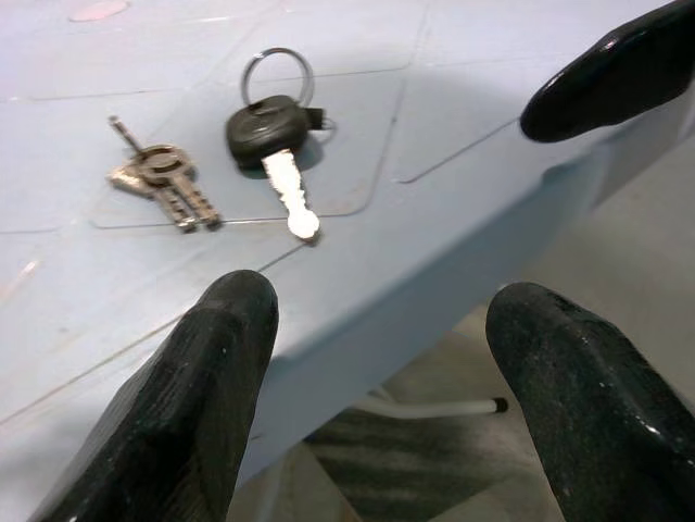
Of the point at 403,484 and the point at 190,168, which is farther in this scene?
the point at 403,484

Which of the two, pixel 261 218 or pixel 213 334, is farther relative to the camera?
pixel 261 218

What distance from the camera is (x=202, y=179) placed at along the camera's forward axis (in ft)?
0.578

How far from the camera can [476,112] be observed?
7.67 inches

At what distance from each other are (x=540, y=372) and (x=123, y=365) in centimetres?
10.6

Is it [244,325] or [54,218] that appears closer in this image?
[244,325]

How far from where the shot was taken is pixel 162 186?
0.171 meters

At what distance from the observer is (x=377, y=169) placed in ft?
0.566

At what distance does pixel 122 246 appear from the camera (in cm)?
15.4

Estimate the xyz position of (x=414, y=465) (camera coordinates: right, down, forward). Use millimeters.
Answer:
(118, 382, 831)

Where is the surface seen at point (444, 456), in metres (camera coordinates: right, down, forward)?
(0.177, 0.366, 0.836)

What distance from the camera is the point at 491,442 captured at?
2.768 feet

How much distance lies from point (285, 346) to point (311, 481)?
81.0cm

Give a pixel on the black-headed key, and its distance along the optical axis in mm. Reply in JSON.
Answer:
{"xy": [266, 131], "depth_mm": 176}

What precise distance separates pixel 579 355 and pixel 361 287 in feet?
0.239

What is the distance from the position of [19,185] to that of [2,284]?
61mm

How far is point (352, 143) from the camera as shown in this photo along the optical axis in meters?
0.186

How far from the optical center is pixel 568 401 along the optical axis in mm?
70
